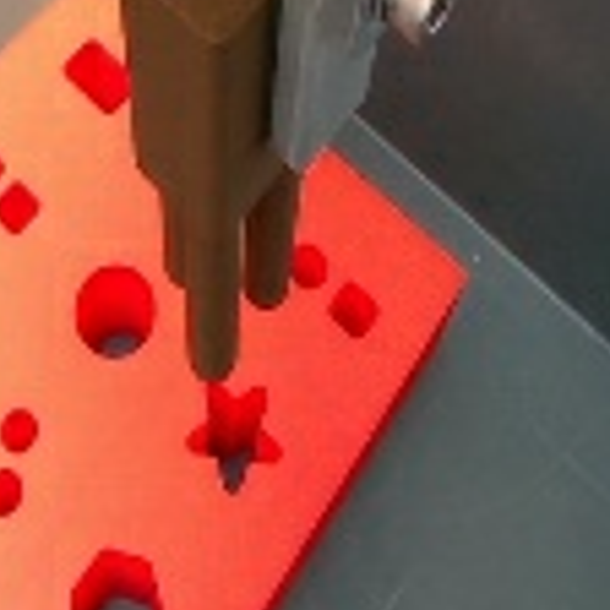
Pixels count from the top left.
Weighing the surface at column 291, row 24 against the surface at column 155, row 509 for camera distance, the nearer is the surface at column 291, row 24.
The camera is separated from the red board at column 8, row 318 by 35.5 centimeters.
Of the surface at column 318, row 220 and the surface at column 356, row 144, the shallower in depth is the surface at column 318, row 220.
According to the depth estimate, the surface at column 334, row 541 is 39.4 centimeters from the camera.
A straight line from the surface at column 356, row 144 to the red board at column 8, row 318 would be 21.2 centimeters long.
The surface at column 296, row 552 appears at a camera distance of 33.8 centimeters.
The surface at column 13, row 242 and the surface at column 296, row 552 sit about 16.0 centimeters from each other.
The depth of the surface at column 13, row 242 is 37.0 centimeters.
